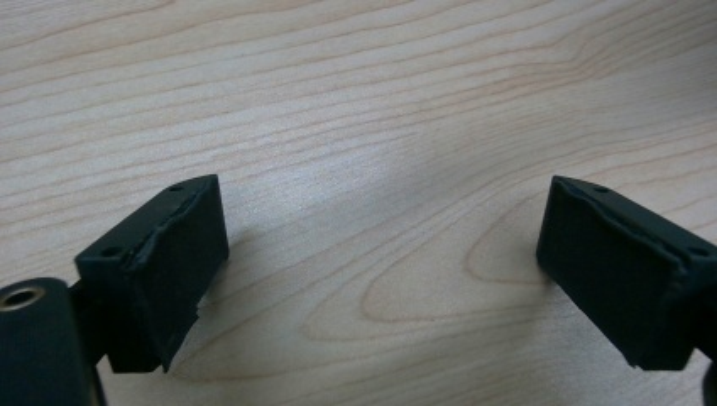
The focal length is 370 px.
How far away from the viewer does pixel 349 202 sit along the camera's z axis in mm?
109

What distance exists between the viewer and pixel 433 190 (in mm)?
112

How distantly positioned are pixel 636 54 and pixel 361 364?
0.484 ft

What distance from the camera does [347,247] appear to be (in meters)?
0.104

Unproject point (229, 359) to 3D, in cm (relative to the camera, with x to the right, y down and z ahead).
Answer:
(-3.2, 3.9, 9.1)

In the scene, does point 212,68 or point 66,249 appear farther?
point 212,68

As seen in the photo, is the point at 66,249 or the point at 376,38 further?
the point at 376,38

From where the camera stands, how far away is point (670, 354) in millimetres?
65

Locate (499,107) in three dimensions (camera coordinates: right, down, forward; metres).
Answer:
(0.048, -0.033, 0.124)

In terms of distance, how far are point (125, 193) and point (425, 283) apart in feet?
0.300

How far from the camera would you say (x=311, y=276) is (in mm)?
100

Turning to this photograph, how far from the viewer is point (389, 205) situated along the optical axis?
109 millimetres

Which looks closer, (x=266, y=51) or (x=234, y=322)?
(x=234, y=322)

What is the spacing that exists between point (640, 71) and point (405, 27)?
0.286 feet

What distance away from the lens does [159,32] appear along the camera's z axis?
136 mm

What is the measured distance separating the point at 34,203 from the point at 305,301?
0.085 m

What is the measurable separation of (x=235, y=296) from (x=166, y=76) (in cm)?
8.2

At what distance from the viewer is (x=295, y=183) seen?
0.366 ft

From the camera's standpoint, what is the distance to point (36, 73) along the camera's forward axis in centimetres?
12.6

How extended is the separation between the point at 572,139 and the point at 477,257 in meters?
0.054

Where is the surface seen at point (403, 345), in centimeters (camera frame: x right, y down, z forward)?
(1.1, 3.6, 9.3)
